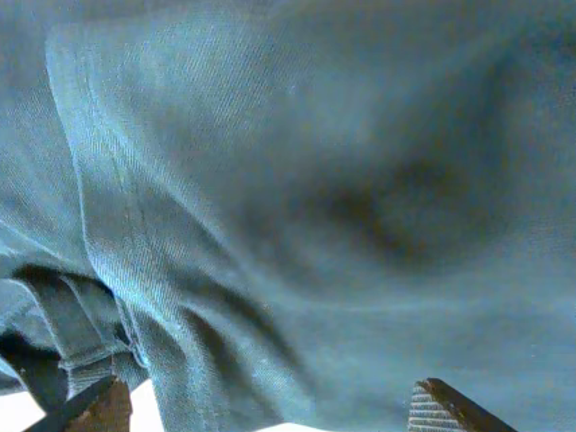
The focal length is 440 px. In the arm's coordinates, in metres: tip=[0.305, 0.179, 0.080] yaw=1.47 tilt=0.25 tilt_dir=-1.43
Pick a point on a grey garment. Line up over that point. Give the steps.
Grey garment: at (364, 193)
Spot straight below the gripper: (313, 265)
Offset right in the picture ~ 0.014 m
Offset up in the picture ~ 0.025 m
Picture right, in the arm's axes = (cos(yaw), sin(yaw)) = (cos(1.47), sin(1.47)) = (0.101, 0.995)
Picture up, in the arm's axes = (-sin(yaw), cos(yaw)) = (-0.995, 0.101)
Move = offset right * picture right + offset up * picture up = 0.014 * (0.101, 0.995) + 0.025 * (-0.995, 0.101) = (-0.023, 0.016) m
New position = tip + move = (0.305, 0.179) + (-0.023, 0.016) = (0.282, 0.195) m
Length of the move = sqrt((-0.023)**2 + 0.016**2) = 0.028 m
Lined up to begin with (within 0.02 m)? 0.028 >= 0.02, so no
